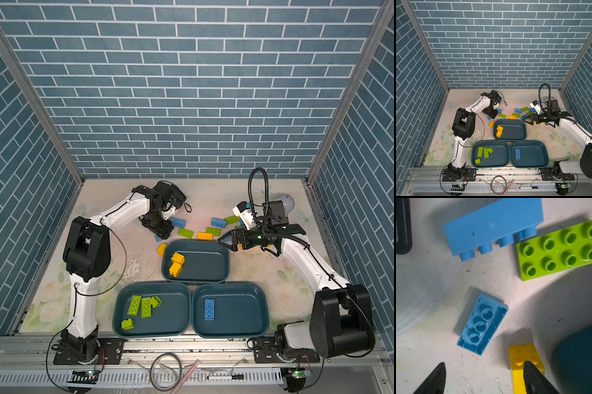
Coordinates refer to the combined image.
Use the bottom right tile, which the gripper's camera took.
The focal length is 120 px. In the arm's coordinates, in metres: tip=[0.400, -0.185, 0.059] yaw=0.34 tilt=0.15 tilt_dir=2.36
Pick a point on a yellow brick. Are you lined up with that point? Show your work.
Yellow brick: at (520, 357)
Going straight down, the gripper lands at: (485, 335)
Gap right in the image ≈ 0.038 m
Gap up in the image ≈ -0.019 m
Image right, in the arm's axes = (cos(yaw), sin(yaw)) = (cos(0.34), sin(0.34)) = (0.943, 0.333)
Image up, in the arm's axes = (-sin(yaw), cos(yaw)) = (-0.333, 0.943)
Move = gap right * image right + gap up * image up = 0.038 * (0.943, 0.333) + (-0.019) * (-0.333, 0.943) = (0.042, -0.005) m
Goal = tip + move = (0.400, -0.185) + (0.042, -0.005) = (0.442, -0.190) m
Length of the move = sqrt(0.042^2 + (-0.005)^2) = 0.042 m
Lined up (within 0.02 m)? 0.042 >= 0.02, so no
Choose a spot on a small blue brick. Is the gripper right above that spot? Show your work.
Small blue brick: at (482, 324)
Going straight down, the gripper lands at: (485, 335)
Gap right in the image ≈ -0.003 m
Gap up in the image ≈ 0.012 m
Image right, in the arm's axes = (cos(yaw), sin(yaw)) = (cos(0.34), sin(0.34)) = (0.943, 0.333)
Image up, in the arm's axes = (-sin(yaw), cos(yaw)) = (-0.333, 0.943)
Move = gap right * image right + gap up * image up = -0.003 * (0.943, 0.333) + 0.012 * (-0.333, 0.943) = (-0.007, 0.010) m
Goal = tip + move = (0.400, -0.185) + (-0.007, 0.010) = (0.393, -0.175) m
Length of the move = sqrt((-0.007)^2 + 0.010^2) = 0.012 m
Lined up (within 0.02 m)? 0.012 < 0.02, so yes
